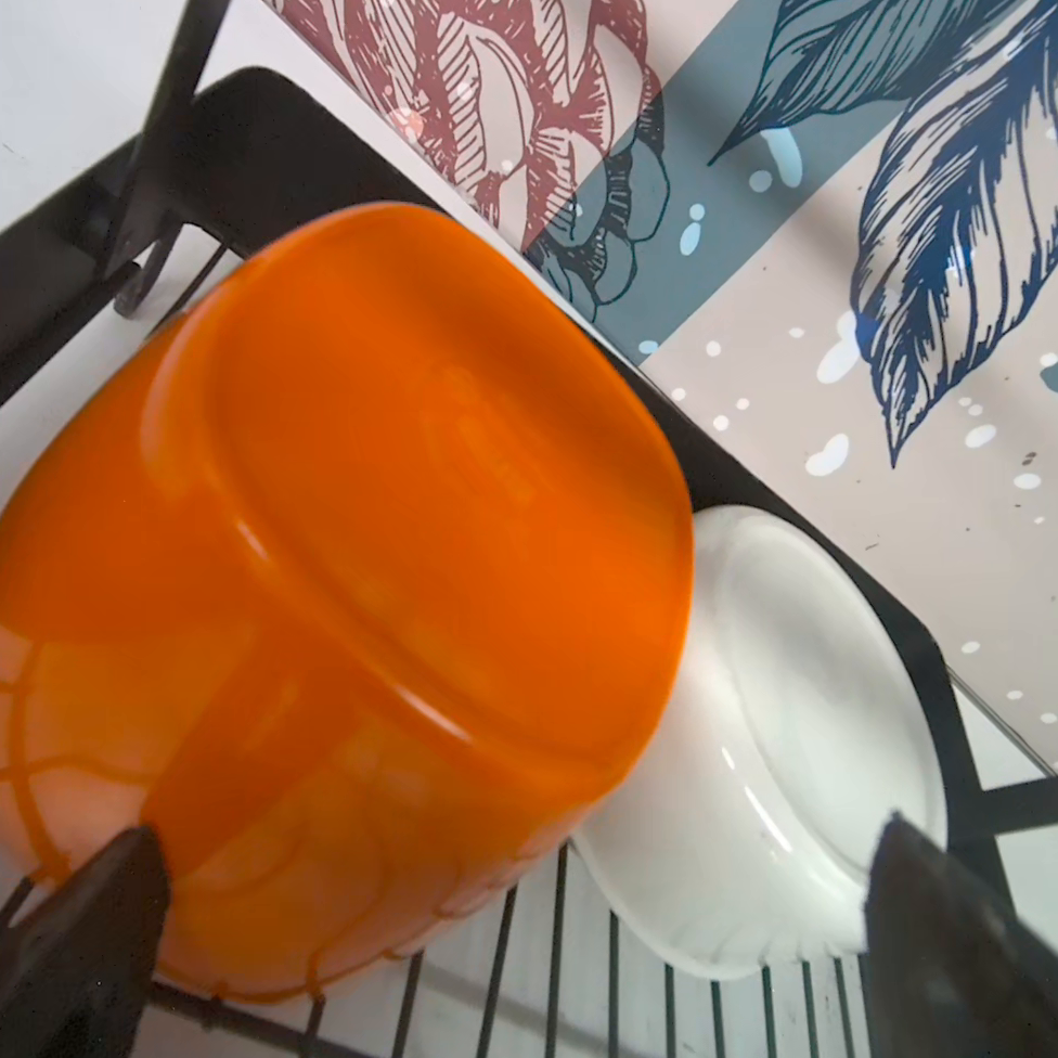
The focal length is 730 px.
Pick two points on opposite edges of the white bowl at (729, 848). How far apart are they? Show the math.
Real size ≈ 10.5 cm
Edge pixels: (707, 977), (855, 587)
Size in pixels = √((855 - 707)² + (977 - 587)²) = 417 px
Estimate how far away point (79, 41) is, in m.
0.239
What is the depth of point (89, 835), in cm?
9.7
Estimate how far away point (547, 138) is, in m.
0.363
